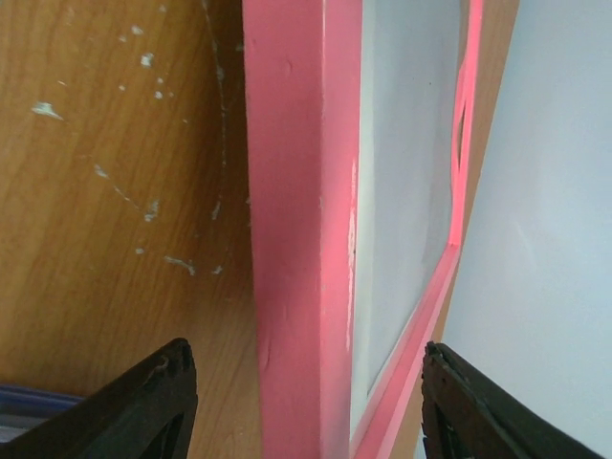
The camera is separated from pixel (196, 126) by 190 mm.
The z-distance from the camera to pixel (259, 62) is 79 mm.
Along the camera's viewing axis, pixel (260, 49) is 79 mm out.
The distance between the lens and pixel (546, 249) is 517 mm.
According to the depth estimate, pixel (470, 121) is 482 mm from the camera.
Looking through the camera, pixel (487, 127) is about 555 mm away.
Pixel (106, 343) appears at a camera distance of 172 mm.
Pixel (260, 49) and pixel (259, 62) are 3 mm apart.
